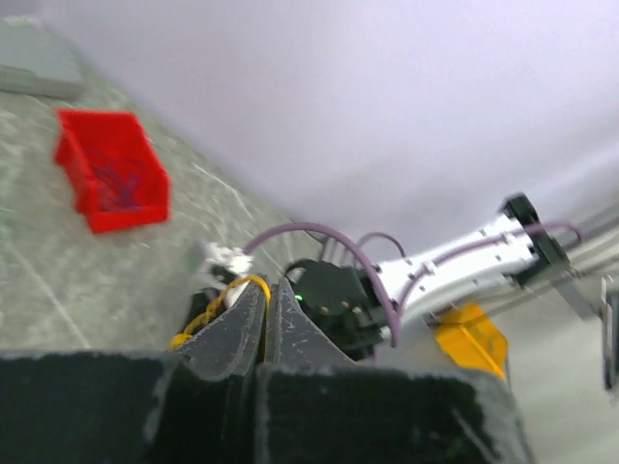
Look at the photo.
Say how far pixel <529, 266> is from pixel <542, 216>. In centimetres, please. Answer in JSON. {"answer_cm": 35.2}
which of pixel <529, 266> and pixel <302, 301> does the camera see from farther away
Answer in JSON. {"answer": "pixel <529, 266>"}
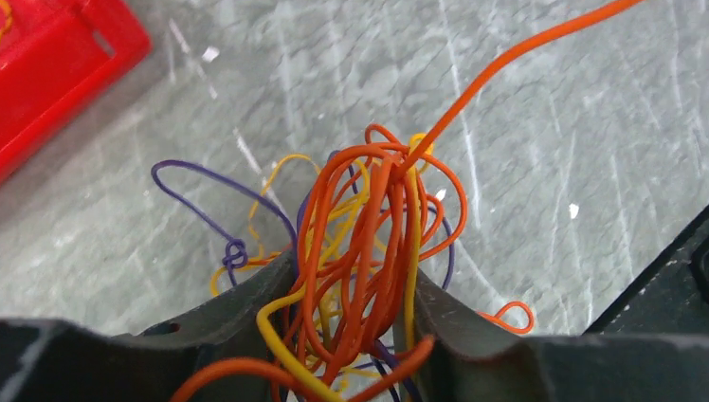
Say how far pixel <521, 2> is from pixel <675, 33>. In centimetres, please. Answer in JSON. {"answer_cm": 16.5}
which of pixel <339, 9> and pixel <699, 301> does the camera see from farther away
Answer in JSON. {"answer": "pixel <699, 301>"}
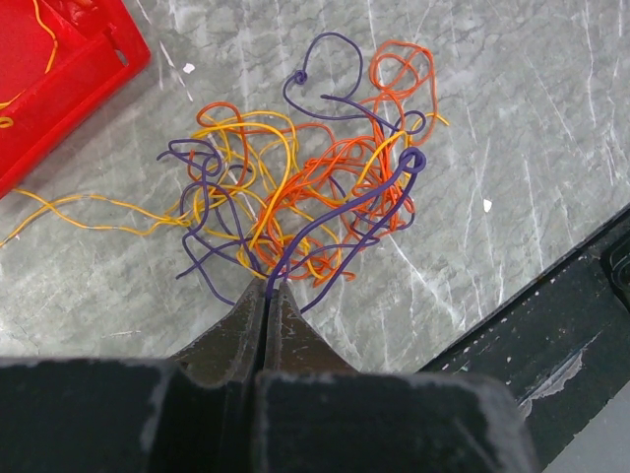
Say how far pixel <119, 348> is from pixel <524, 389>. In centimetres, please. Answer in JSON. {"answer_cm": 29.9}
